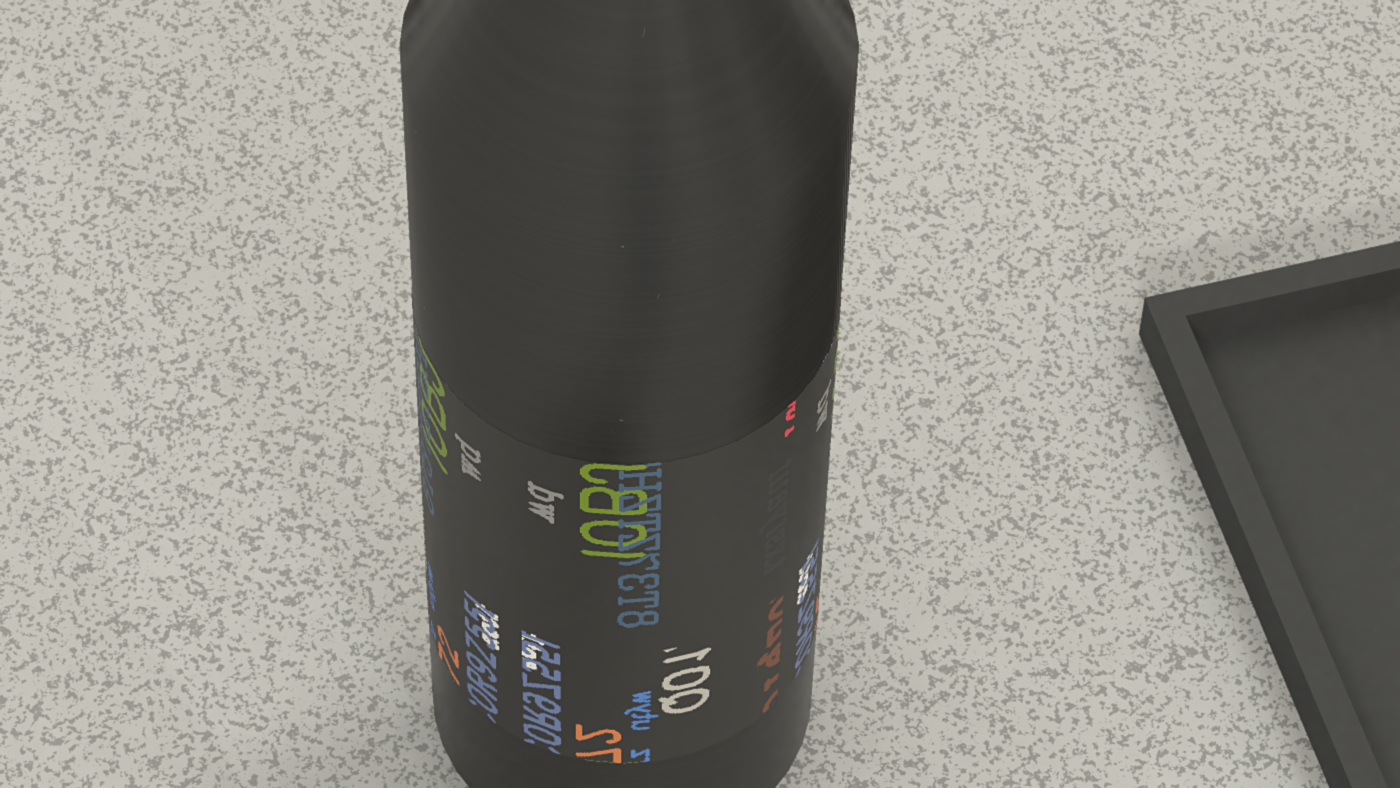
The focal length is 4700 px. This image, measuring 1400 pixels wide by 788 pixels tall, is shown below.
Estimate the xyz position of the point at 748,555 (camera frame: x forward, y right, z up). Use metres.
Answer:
(0.978, 0.010, -0.034)

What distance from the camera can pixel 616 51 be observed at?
33.76 inches

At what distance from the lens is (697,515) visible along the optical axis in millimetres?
955

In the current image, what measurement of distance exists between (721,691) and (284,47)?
0.859 ft

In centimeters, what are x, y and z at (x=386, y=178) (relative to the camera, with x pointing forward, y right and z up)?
(117.4, -7.8, 5.4)

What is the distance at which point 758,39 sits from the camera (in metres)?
0.867

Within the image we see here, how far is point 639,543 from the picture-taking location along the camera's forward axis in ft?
3.148

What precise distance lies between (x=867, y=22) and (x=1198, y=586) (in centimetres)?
18.7

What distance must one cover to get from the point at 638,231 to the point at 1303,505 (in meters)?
0.294

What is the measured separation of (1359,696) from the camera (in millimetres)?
1087

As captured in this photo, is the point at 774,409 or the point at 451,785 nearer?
the point at 774,409

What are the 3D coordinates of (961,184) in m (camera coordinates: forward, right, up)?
(1.176, 0.065, 0.052)

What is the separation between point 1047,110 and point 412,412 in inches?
7.26

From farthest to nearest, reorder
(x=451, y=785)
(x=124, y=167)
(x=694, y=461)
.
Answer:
(x=124, y=167)
(x=451, y=785)
(x=694, y=461)

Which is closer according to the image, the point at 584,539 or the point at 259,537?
the point at 584,539

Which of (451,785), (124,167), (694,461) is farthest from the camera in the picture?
(124,167)

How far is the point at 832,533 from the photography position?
1114 mm

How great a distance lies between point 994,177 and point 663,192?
318 mm

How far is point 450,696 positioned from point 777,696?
0.074 meters

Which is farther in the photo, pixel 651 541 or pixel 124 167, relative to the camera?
pixel 124 167

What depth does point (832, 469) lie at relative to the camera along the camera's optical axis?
112.5 cm

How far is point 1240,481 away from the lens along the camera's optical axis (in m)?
1.107

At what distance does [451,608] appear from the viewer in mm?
1017
